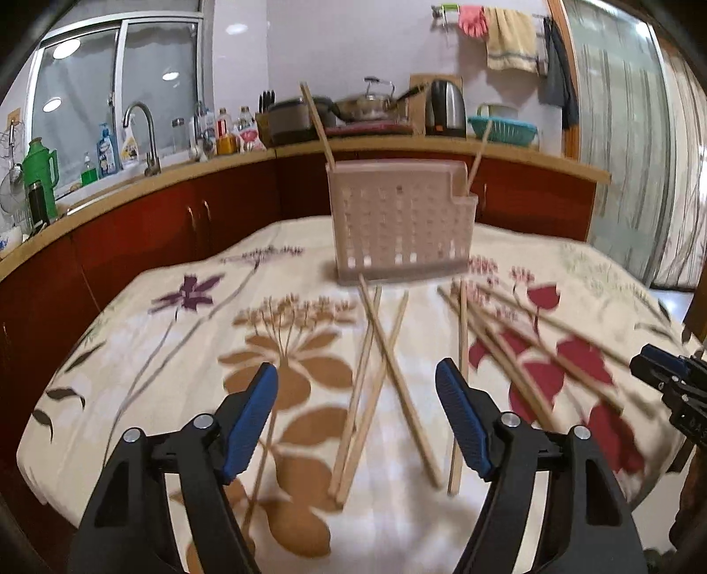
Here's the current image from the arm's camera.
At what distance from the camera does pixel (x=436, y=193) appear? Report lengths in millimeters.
282mm
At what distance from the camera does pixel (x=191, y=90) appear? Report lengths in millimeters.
1009mm
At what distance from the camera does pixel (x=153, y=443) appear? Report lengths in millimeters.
61mm
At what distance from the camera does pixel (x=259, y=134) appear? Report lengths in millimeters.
1060mm
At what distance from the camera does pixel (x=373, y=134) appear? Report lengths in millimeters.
846mm
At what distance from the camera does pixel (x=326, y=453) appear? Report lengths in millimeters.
158mm
